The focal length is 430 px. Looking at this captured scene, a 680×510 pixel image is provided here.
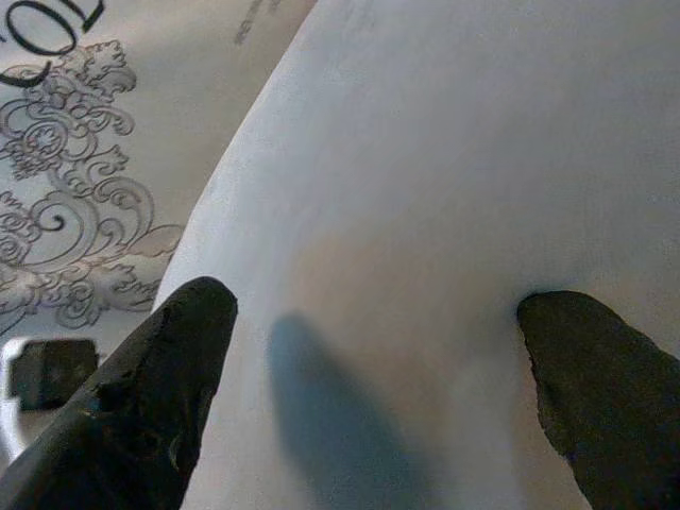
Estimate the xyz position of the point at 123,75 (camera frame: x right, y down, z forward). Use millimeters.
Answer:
(-183, -155, 372)

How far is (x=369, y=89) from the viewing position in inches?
5.90

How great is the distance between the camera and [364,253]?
0.425 ft

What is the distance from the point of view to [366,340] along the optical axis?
0.399 feet

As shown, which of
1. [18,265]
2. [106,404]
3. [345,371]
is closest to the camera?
[106,404]

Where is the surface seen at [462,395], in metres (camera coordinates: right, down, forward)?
(0.028, 0.031, 0.097)

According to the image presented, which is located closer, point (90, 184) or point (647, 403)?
point (647, 403)

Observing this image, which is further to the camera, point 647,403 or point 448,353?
point 448,353

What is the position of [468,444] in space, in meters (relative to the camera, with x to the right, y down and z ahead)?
(0.029, 0.041, 0.093)

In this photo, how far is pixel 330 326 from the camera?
0.124 meters

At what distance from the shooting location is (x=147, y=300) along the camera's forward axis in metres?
0.391

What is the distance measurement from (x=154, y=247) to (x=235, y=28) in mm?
195

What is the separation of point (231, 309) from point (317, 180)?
0.198ft

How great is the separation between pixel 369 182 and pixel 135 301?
323 mm

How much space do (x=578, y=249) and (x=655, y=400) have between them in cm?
4.5

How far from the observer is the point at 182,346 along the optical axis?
7.5 centimetres

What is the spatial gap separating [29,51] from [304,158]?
1.197ft

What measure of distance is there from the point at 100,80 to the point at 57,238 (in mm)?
145

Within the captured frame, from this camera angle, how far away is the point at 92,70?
0.388 meters

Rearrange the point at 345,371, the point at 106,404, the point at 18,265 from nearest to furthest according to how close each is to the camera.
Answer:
the point at 106,404
the point at 345,371
the point at 18,265

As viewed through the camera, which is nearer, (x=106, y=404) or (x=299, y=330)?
(x=106, y=404)

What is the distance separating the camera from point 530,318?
0.305 ft

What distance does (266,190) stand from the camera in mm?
157
